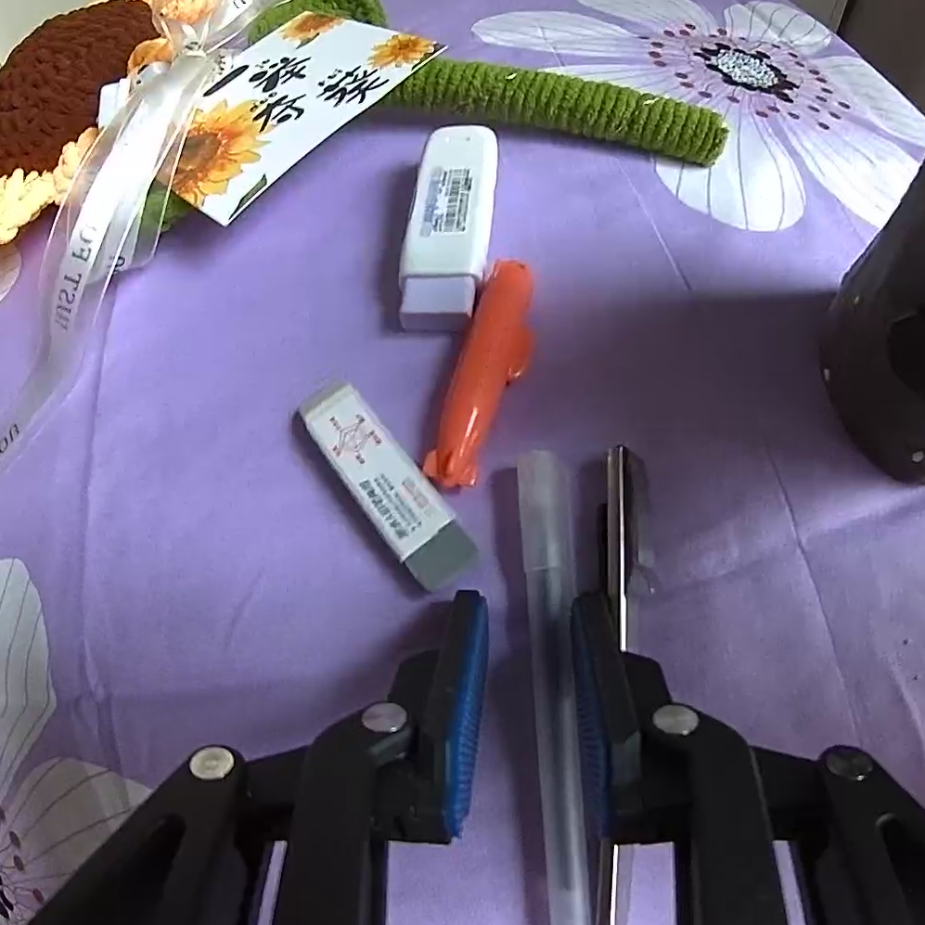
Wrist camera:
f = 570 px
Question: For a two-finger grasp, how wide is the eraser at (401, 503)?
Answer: 0.016 m

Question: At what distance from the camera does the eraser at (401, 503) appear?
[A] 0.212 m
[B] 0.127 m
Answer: [B] 0.127 m

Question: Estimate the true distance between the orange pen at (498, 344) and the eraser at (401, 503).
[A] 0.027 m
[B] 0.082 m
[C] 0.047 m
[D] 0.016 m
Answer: [C] 0.047 m

